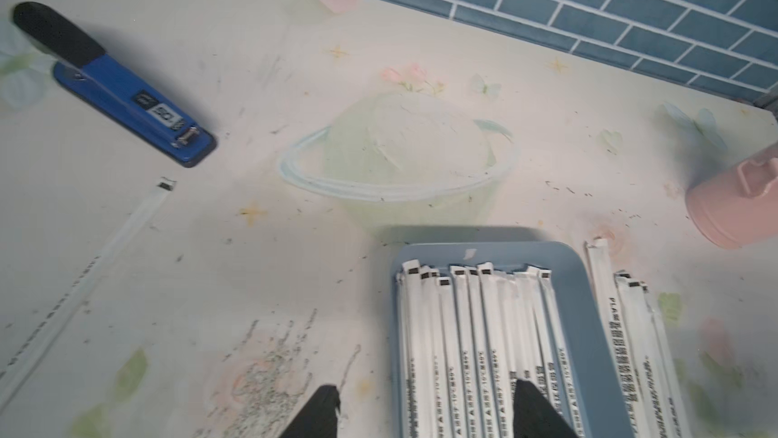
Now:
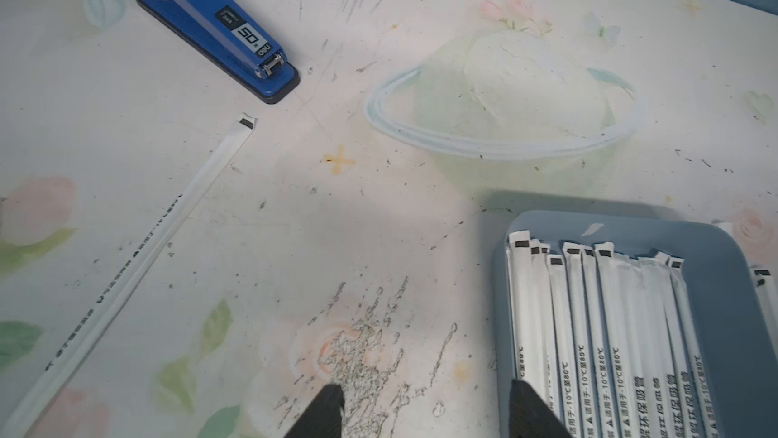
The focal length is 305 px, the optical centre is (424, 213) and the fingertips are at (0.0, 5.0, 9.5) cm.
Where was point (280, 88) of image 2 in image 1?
[197, 153]
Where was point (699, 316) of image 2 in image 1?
[563, 315]
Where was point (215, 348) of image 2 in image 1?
[131, 393]
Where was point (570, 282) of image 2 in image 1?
[457, 298]
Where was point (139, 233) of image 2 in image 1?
[54, 296]
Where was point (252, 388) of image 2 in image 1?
[167, 426]
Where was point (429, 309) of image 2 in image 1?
[336, 335]
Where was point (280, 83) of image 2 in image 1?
[197, 149]
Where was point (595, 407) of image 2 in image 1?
[476, 401]
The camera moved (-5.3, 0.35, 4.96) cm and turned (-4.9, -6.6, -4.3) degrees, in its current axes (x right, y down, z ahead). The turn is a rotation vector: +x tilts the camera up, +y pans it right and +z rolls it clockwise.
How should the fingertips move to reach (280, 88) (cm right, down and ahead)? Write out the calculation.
Match in image 1: (197, 153)
Lens distortion: small
Corrected for the turn = (197, 153) rotated by (4.9, 6.6, 4.3) degrees = (249, 116)
Disparity in x = 249 - 280 = -31 px
Pixels from centre = 249 - 424 = -175 px
Depth = (focal length × move right - pixels from centre × move ahead) / disparity = (305 × (-5.3) - (-175) × 4.96) / (-31) = (-1616.5 - (-868)) / (-31) = -748.5 / (-31) = 24.1 cm
Right of the camera ≈ -11.4 cm
Down from the camera ≈ -9.3 cm
From the fingertips = (right, down, depth) - fingertips = (-11.4, -9.3, 24.1) - (0.0, 5.0, 9.5) = (-11.4, -14.3, 14.6) cm
Between the fingers? no
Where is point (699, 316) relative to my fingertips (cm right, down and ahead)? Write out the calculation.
Match in image 1: (563, 315)
Lens distortion: small
Corrected for the turn = (563, 315) rotated by (4.9, 6.6, 4.3) degrees = (596, 304)
Disparity in x = 596 - 699 = -103 px
Pixels from centre = 596 - 424 = 172 px
Depth = (focal length × move right - pixels from centre × move ahead) / disparity = (305 × (-5.3) - 172 × 4.96) / (-103) = (-1616.5 - 853.12) / (-103) = -2469.62 / (-103) = 24.0 cm
Right of the camera ≈ 21.7 cm
Down from the camera ≈ 7.6 cm
From the fingertips = (right, down, depth) - fingertips = (21.7, 7.6, 24.0) - (0.0, 5.0, 9.5) = (21.7, 2.6, 14.5) cm
Between the fingers? no
